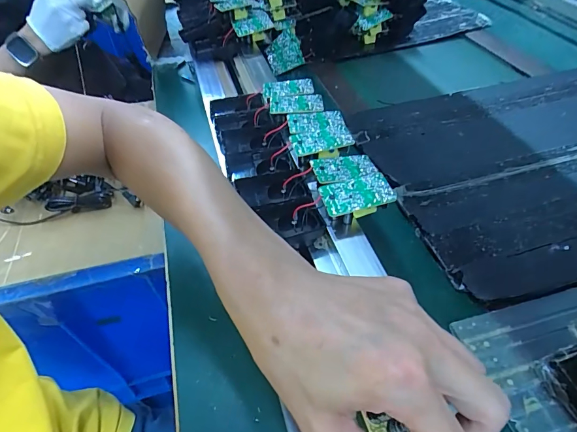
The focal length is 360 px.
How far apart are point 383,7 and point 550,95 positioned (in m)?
0.344

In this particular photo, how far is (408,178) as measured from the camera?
0.455m

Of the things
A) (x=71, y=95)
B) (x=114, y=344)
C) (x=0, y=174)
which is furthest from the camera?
(x=114, y=344)

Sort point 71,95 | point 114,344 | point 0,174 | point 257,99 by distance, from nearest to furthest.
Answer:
1. point 0,174
2. point 71,95
3. point 257,99
4. point 114,344

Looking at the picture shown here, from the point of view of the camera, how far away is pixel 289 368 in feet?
0.577

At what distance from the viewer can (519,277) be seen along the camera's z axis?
13.84 inches

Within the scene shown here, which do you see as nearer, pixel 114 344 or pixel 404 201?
pixel 404 201

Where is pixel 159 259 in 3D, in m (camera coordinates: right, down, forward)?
(-0.154, 0.052, 0.436)

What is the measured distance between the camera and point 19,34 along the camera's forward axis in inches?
26.82

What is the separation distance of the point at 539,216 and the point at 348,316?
1.135 ft

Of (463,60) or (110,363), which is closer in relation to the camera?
(110,363)

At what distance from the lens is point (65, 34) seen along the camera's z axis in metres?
0.695

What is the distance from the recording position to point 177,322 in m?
0.361

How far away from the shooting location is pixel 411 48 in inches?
29.46

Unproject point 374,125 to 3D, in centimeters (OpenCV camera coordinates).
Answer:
(12.6, -13.2, 53.7)

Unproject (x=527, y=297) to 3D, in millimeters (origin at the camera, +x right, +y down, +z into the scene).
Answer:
(227, 77, 340)

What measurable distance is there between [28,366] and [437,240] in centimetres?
40.0

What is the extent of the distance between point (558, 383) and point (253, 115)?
0.405 m

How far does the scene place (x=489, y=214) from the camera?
413 millimetres

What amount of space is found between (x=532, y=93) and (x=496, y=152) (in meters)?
0.183

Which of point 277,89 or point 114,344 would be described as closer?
point 277,89

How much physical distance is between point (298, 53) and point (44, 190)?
0.469 meters

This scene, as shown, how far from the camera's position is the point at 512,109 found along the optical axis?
558 mm
